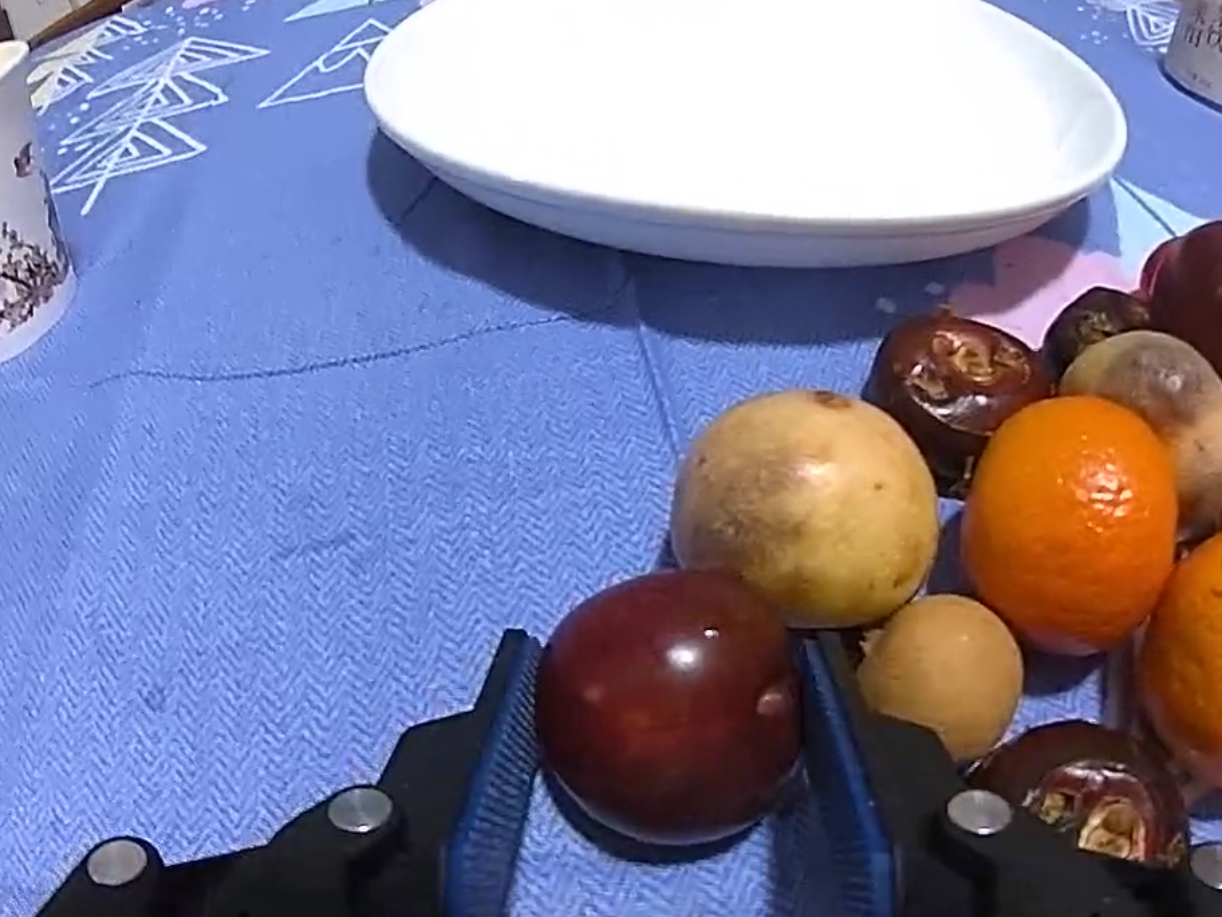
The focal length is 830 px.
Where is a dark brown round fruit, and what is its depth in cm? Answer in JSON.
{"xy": [667, 687], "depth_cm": 10.3}
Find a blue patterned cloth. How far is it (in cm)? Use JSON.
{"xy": [154, 578], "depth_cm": 14.5}
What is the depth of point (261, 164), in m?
0.261
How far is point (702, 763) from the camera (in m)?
0.102
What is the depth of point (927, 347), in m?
0.168
